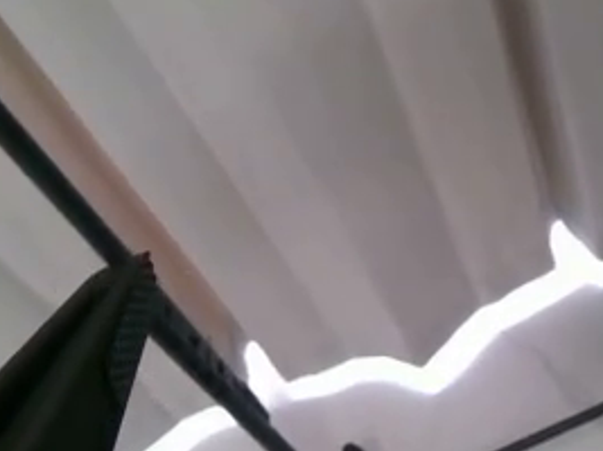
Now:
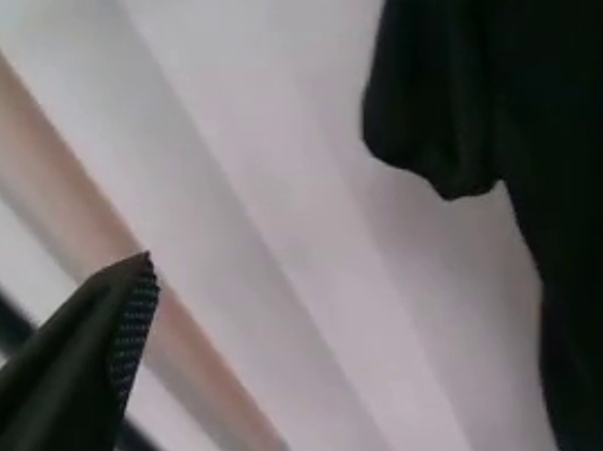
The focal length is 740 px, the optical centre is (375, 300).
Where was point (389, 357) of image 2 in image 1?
[308, 223]
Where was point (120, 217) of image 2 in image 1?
[63, 98]
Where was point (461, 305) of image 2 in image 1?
[365, 171]
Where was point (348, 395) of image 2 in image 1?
[277, 262]
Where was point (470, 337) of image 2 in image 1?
[377, 201]
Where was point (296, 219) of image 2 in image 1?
[214, 95]
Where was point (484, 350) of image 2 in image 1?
[390, 213]
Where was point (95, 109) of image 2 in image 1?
out of view
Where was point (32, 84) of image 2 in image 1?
out of view
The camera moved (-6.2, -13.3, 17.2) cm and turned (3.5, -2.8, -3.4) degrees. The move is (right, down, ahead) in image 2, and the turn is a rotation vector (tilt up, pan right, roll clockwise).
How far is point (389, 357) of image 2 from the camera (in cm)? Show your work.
In image 1: (308, 223)
Lens distortion: small
With the camera's turn undone = (308, 223) rotated by (-3.5, 2.8, 3.4) degrees = (348, 266)
Parallax in y = 266 - 357 = -91 px
Pixels from centre = 266 - 300 = -34 px
Depth = (focal length × move down - pixels from centre × move ahead) / parallax = (740 × (-13.3) - (-34) × 17.2) / (-91) = (-9842 - (-584.8)) / (-91) = -9257.2 / (-91) = 101.7 cm
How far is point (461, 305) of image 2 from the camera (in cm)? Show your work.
In image 1: (365, 171)
Lens distortion: small
With the camera's turn undone = (365, 171) rotated by (-3.5, 2.8, 3.4) degrees = (407, 218)
Parallax in y = 218 - 305 = -87 px
Pixels from centre = 218 - 300 = -82 px
Depth = (focal length × move down - pixels from centre × move ahead) / parallax = (740 × (-13.3) - (-82) × 17.2) / (-87) = (-9842 - (-1410.4)) / (-87) = -8431.6 / (-87) = 96.9 cm
